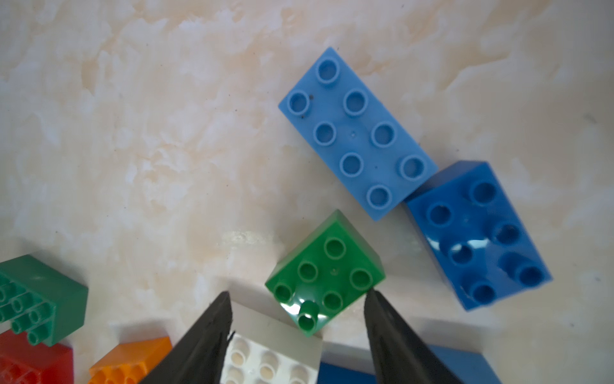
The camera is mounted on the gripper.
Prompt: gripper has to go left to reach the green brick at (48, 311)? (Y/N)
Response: Y

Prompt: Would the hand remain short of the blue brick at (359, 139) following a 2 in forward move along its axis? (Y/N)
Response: N

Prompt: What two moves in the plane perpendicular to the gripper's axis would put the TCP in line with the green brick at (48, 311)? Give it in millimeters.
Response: It's 168 mm to the left and 45 mm down.

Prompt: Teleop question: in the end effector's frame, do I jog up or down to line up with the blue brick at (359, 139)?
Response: In the gripper's frame, pointing straight at the blue brick at (359, 139) requires the gripper to move up.

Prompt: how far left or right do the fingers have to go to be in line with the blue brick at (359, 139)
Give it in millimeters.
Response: Best guess: 23 mm to the right.

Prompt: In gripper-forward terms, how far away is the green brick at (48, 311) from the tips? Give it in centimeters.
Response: About 2.8 cm, forward only.

